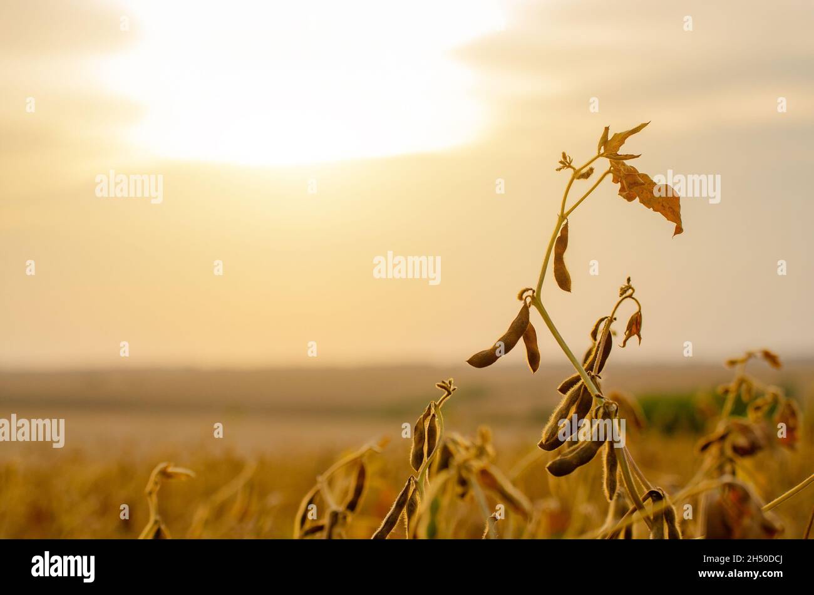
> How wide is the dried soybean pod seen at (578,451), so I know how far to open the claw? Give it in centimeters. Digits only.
1.1
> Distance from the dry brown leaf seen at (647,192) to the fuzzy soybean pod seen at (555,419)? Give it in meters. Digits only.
0.135
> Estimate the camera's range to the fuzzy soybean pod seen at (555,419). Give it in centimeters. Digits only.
67.9
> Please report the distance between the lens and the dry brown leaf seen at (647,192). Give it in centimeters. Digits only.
67.9
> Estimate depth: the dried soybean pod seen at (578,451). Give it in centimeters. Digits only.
65.6
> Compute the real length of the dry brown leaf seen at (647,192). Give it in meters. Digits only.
0.053
